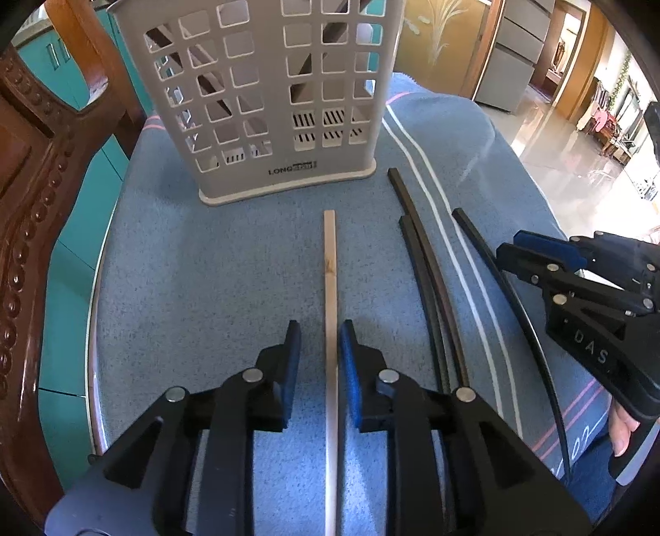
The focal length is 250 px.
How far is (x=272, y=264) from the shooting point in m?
0.119

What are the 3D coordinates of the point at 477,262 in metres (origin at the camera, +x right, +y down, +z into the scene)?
(0.087, -0.003, 0.120)

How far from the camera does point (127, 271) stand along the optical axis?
115 mm

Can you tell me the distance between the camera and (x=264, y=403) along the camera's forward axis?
0.067 metres

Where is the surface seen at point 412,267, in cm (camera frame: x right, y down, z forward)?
(4.6, 0.0, 12.0)

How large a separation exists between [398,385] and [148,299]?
121mm

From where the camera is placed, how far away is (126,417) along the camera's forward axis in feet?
0.261

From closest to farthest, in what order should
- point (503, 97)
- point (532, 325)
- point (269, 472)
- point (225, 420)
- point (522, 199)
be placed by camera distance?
point (225, 420) → point (269, 472) → point (532, 325) → point (522, 199) → point (503, 97)

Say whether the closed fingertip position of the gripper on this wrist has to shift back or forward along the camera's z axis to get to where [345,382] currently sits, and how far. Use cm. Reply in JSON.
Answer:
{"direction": "back", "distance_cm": 3.4}

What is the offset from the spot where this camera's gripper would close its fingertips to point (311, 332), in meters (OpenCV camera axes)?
(-0.003, -0.008, -0.025)

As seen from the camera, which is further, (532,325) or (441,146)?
(441,146)

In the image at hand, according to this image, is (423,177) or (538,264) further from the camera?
(423,177)

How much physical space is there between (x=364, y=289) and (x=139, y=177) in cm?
18.1

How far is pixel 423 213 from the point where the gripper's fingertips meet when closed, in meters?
0.088

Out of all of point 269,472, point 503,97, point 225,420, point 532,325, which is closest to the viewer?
point 225,420

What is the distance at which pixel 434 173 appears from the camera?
0.483 feet

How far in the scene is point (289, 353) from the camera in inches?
3.45

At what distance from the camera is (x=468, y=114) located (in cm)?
17.1

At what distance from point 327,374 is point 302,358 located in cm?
1.3

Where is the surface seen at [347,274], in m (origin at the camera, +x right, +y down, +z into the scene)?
(0.013, 0.003, 0.118)

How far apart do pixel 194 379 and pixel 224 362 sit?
1.7 cm

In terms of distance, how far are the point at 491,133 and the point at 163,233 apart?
26.7 centimetres

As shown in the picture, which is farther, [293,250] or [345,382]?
[293,250]

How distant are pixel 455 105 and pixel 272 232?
205mm

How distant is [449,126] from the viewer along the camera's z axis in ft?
0.547

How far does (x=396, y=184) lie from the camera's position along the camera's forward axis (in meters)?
0.141

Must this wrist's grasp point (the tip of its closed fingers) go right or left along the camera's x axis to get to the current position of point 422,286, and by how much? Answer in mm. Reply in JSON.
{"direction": "right", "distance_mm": 48}
